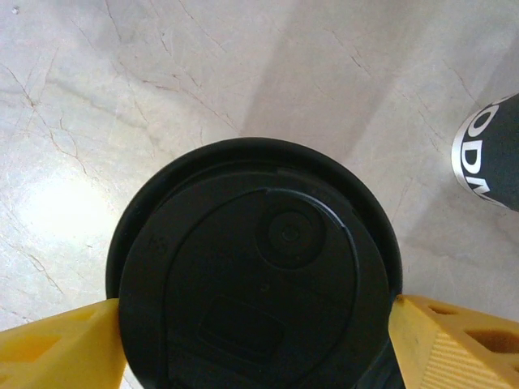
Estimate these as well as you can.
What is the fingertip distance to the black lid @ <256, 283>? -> 0.6 inches
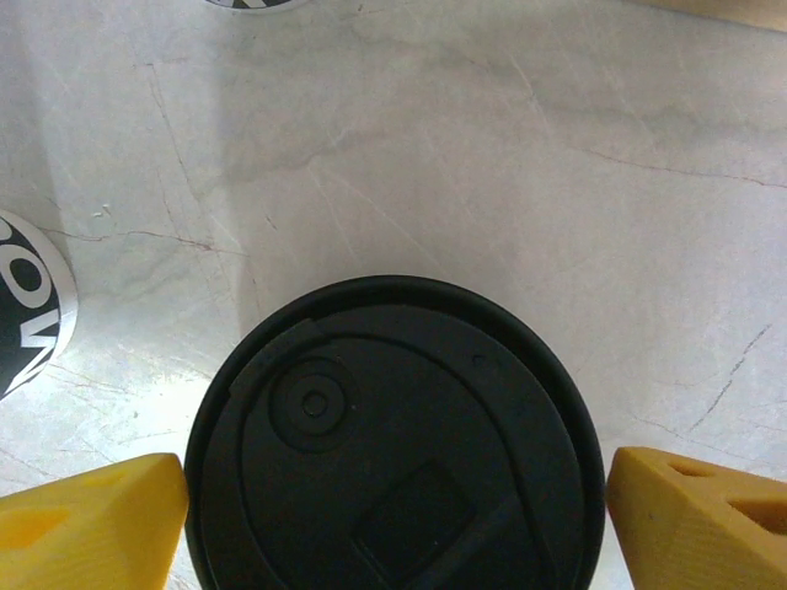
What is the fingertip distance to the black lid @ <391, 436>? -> 0.3 inches
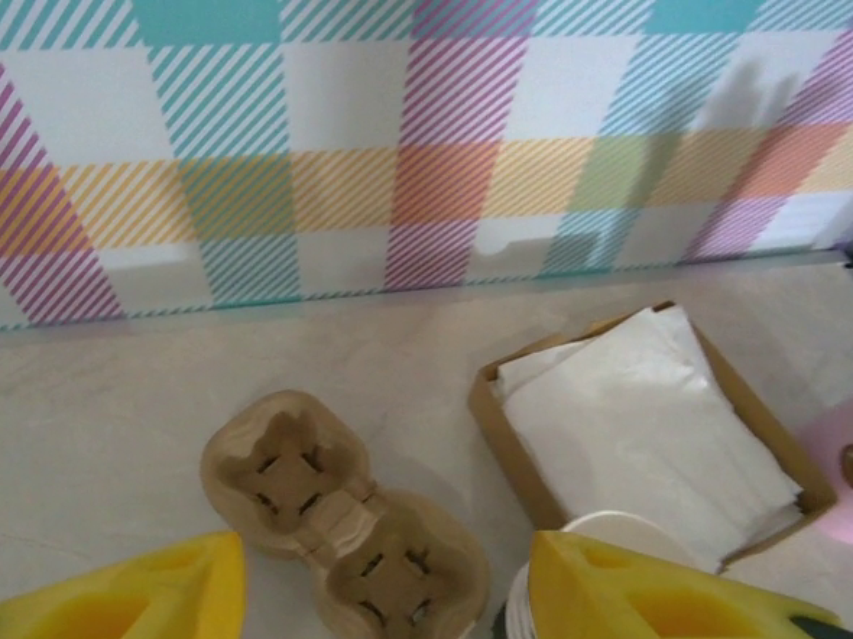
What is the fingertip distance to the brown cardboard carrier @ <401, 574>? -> 13.5 inches
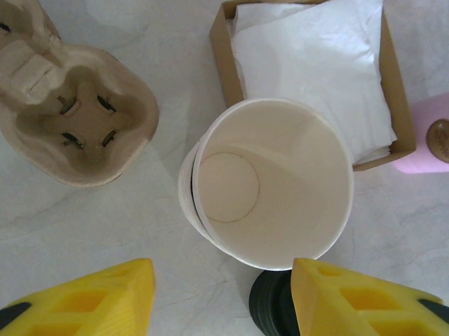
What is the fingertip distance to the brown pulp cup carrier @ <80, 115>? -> 9.2 inches
